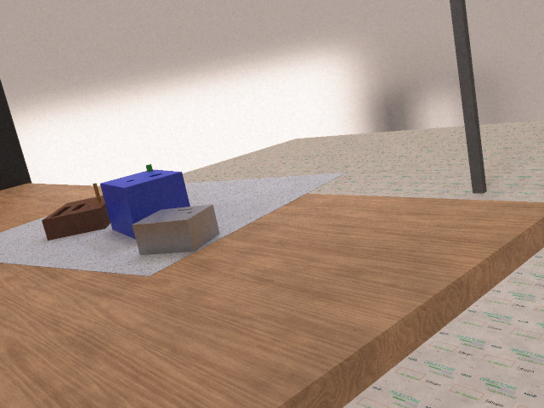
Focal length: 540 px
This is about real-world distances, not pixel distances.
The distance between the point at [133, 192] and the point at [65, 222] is 19.3 centimeters.
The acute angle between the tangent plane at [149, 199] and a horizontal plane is 90°.
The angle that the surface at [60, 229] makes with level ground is 90°.
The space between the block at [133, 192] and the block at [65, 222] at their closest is 2.5 centimeters.
